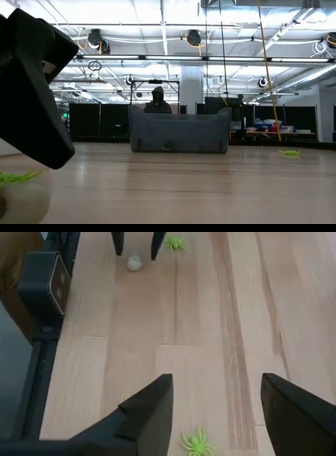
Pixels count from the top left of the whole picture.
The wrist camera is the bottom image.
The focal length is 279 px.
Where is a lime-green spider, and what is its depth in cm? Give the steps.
Pixel: (195, 444)
Endpoints: (185, 451), (208, 441)
Size in pixels = sqrt((208 - 185)^2 + (451 - 441)^2) = 25 px
Actual size ≈ 2.3 cm
Depth = focal length * actual size / size in pixels = 279 * 2.3 / 25 = 25.7 cm
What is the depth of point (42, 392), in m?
0.245
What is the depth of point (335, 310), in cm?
35.6
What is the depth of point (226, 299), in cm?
33.3
